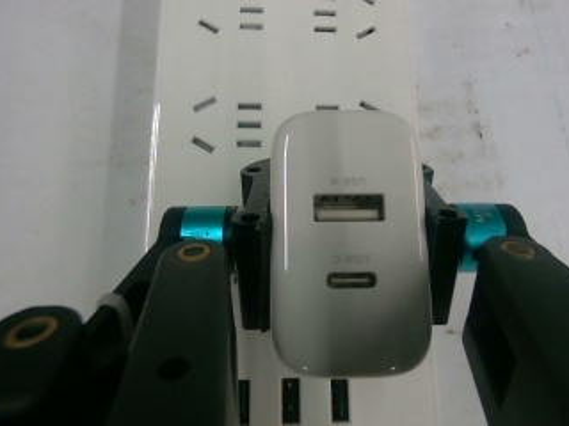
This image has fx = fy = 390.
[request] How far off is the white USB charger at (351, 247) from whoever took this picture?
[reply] Somewhere near 8.5 cm.
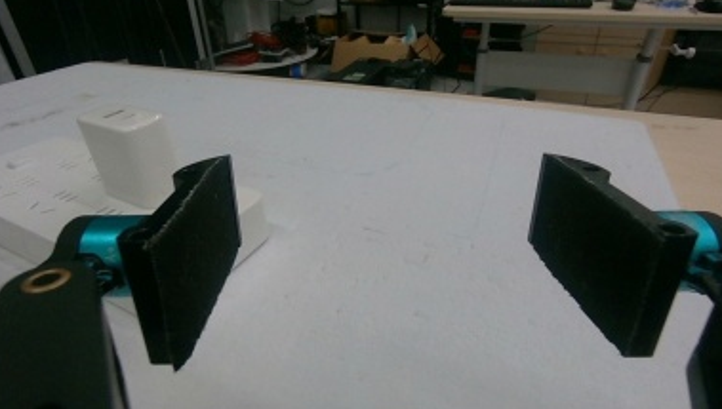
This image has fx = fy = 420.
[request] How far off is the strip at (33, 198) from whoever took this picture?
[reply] Somewhere near 24.2 cm.
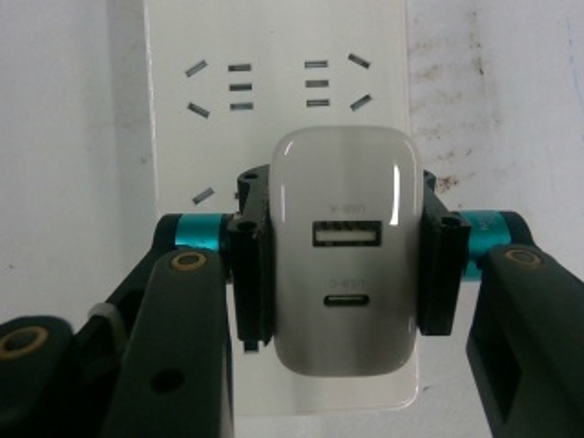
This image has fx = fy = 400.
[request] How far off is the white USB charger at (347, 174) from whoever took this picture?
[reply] Somewhere near 8.9 cm.
